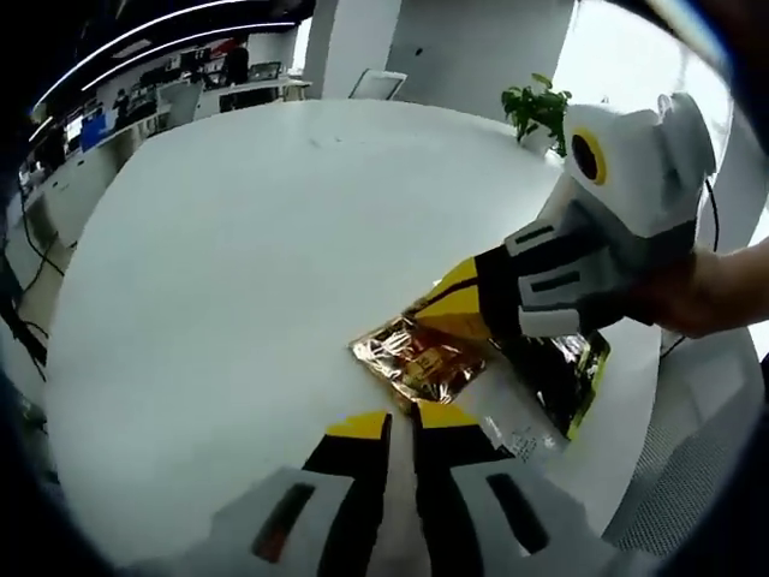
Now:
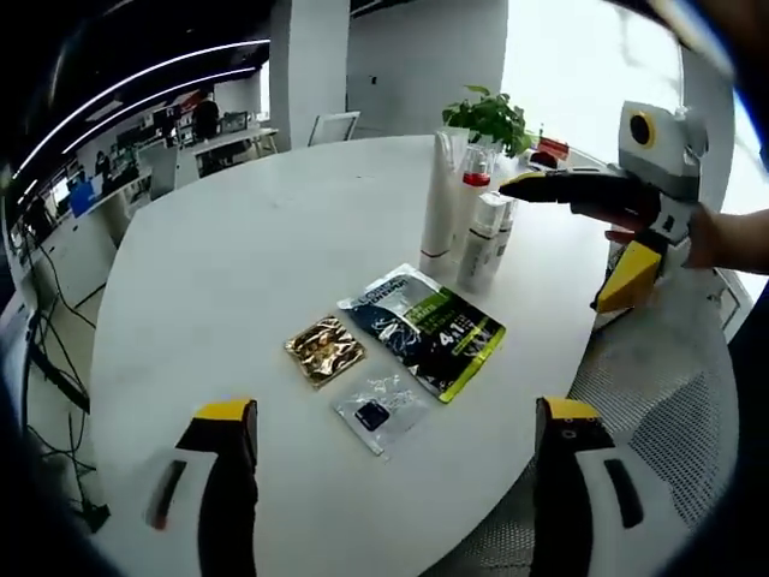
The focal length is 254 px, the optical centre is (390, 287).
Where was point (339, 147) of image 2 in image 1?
[384, 105]
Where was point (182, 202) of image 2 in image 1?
[198, 132]
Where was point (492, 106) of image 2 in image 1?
[556, 100]
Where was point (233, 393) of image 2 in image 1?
[252, 427]
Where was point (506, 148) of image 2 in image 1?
[558, 145]
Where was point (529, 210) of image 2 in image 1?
hidden
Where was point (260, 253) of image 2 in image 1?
[300, 191]
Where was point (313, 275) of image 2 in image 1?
[384, 234]
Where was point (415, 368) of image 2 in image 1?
[540, 396]
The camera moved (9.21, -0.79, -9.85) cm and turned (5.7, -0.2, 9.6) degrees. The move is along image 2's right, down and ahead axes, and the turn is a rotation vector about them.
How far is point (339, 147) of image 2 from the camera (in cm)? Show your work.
In image 1: (384, 105)
Lens distortion: too large to triangulate
Depth ≈ 97.7 cm
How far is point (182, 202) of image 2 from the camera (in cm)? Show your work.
In image 1: (198, 132)
Lens distortion: too large to triangulate
Depth ≈ 55.7 cm
